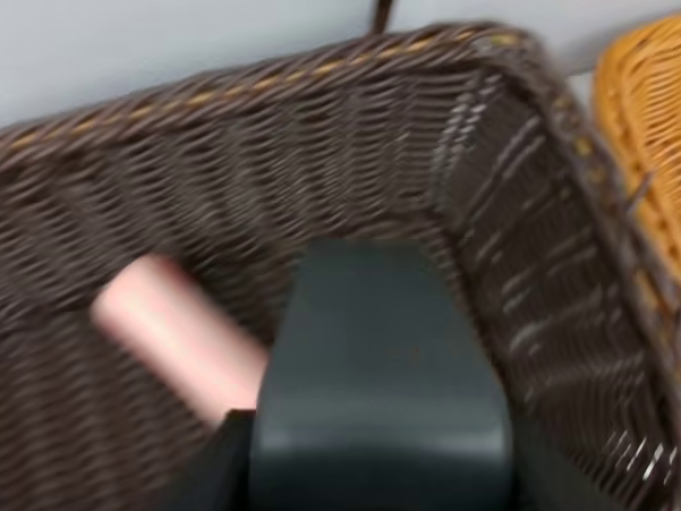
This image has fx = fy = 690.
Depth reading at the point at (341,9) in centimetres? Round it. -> about 34 centimeters
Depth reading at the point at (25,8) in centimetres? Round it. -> about 29 centimeters
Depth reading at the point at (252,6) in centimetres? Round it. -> about 32 centimeters
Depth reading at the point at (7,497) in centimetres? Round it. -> about 29 centimeters
